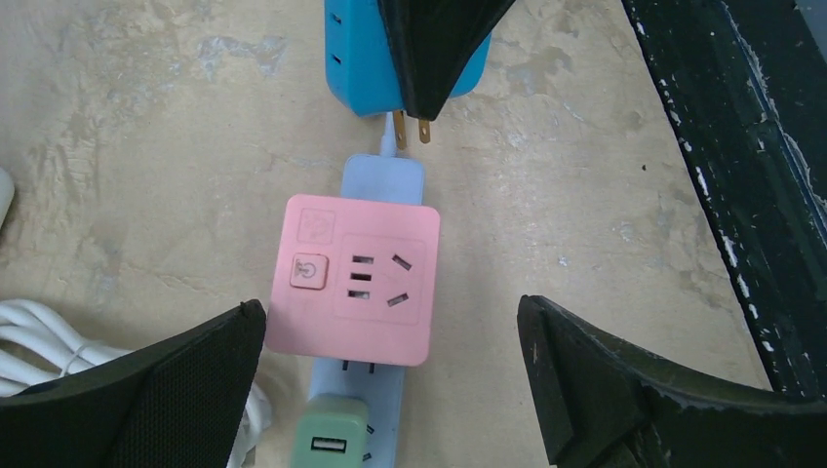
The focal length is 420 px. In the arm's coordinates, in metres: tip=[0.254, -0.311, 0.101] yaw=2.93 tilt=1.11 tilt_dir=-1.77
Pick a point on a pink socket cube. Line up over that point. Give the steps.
Pink socket cube: at (354, 280)
Spot straight below the gripper: (397, 306)
Error right in the picture ≈ -0.016 m
Error up in the picture ≈ 0.009 m
Picture right, in the arm's axes = (cos(yaw), sin(yaw)) = (cos(2.93), sin(2.93)) = (-0.978, 0.210)
Picture up, in the arm's axes = (-sin(yaw), cos(yaw)) = (-0.210, -0.978)
Move = error right · picture right + error up · picture up = -0.016 · (-0.978, 0.210) + 0.009 · (-0.210, -0.978) = (0.014, -0.012) m
Target = tip + move = (0.254, -0.311) + (0.014, -0.012) = (0.268, -0.323) m
Length of the move = √(0.014² + (-0.012)²) = 0.018 m
Lined up before moving (within 0.02 m)? 0.018 < 0.02, so yes
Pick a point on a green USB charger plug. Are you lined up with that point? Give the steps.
Green USB charger plug: at (332, 431)
Spot straight below the gripper: (397, 306)
Error right in the picture ≈ -0.024 m
Error up in the picture ≈ -0.044 m
Picture right, in the arm's axes = (cos(yaw), sin(yaw)) = (cos(2.93), sin(2.93)) = (-0.978, 0.210)
Picture up, in the arm's axes = (-sin(yaw), cos(yaw)) = (-0.210, -0.978)
Move = error right · picture right + error up · picture up = -0.024 · (-0.978, 0.210) + (-0.044) · (-0.210, -0.978) = (0.033, 0.038) m
Target = tip + move = (0.254, -0.311) + (0.033, 0.038) = (0.287, -0.273) m
Length of the move = √(0.033² + 0.038²) = 0.050 m
Lined up (within 0.02 m)? 0.050 ≥ 0.02, so no
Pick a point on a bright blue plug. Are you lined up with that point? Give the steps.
Bright blue plug: at (360, 72)
Spot straight below the gripper: (397, 306)
Error right in the picture ≈ -0.013 m
Error up in the picture ≈ 0.074 m
Picture right, in the arm's axes = (cos(yaw), sin(yaw)) = (cos(2.93), sin(2.93)) = (-0.978, 0.210)
Picture up, in the arm's axes = (-sin(yaw), cos(yaw)) = (-0.210, -0.978)
Move = error right · picture right + error up · picture up = -0.013 · (-0.978, 0.210) + 0.074 · (-0.210, -0.978) = (-0.003, -0.075) m
Target = tip + move = (0.254, -0.311) + (-0.003, -0.075) = (0.251, -0.386) m
Length of the move = √((-0.003)² + (-0.075)²) = 0.075 m
Lined up (within 0.02 m)? 0.075 ≥ 0.02, so no
